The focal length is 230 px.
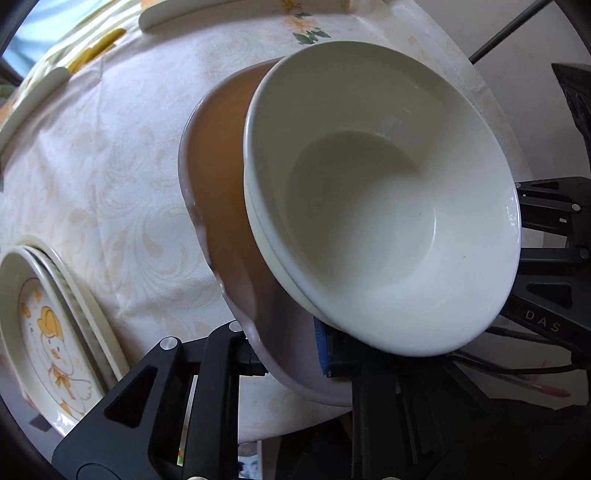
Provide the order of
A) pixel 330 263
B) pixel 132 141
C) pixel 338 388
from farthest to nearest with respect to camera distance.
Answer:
pixel 132 141 → pixel 330 263 → pixel 338 388

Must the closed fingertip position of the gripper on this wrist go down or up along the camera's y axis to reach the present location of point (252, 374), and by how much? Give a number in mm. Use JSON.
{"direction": "down", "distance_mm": 18}

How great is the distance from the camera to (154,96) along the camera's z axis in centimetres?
13.0

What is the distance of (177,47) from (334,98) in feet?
0.561

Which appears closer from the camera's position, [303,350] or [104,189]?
[303,350]

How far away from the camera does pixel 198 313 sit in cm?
11.6

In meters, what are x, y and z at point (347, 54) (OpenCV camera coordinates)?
(0.021, -0.073, 0.074)

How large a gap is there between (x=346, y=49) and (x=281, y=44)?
119mm

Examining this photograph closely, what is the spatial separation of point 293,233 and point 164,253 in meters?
0.080

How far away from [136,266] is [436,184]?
178 mm

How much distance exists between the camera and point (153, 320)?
0.363ft

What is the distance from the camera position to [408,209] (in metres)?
0.104

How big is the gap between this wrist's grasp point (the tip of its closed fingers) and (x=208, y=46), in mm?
208

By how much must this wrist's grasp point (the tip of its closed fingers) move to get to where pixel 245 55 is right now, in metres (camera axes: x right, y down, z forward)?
(-0.041, -0.175, 0.014)

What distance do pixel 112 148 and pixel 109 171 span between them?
0.019 m

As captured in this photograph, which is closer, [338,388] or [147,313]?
[338,388]

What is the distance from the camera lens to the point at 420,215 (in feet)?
0.336

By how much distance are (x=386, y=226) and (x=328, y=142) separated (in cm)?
4.9

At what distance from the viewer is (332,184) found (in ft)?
0.346

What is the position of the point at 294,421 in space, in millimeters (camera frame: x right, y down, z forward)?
(-2, 131, 111)

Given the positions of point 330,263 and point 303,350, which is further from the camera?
point 330,263

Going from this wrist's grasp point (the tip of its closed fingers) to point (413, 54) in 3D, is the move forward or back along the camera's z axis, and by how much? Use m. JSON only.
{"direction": "forward", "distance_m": 0.022}

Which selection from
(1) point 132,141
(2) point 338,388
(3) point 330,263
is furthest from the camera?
(1) point 132,141

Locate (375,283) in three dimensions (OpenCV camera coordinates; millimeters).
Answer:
(35, 25, 96)

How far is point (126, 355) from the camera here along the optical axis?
4.04 inches

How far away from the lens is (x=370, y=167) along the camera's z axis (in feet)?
0.355

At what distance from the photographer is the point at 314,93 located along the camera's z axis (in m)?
0.085
